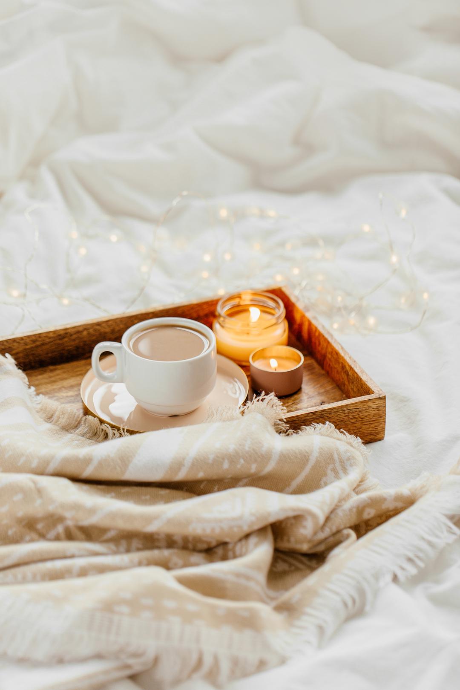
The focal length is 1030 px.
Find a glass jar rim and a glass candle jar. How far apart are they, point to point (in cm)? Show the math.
Glass jar rim: at (249, 302), depth ≈ 109.7 cm
Glass candle jar: at (249, 324), depth ≈ 104.7 cm
Offset in the image plane ≈ 2.4 cm
Depth offset = 109.7 − 104.7 = 5.0 cm
Distance = √(offset in the image plane² + depth offset²) = √(2.4² + 5.0²) = 5.5 cm
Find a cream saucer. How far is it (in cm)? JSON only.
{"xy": [145, 421], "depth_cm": 94.1}
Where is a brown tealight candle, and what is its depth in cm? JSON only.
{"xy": [277, 369], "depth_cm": 101.1}
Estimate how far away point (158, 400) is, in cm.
91.8
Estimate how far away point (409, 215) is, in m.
1.42
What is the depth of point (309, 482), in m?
0.86
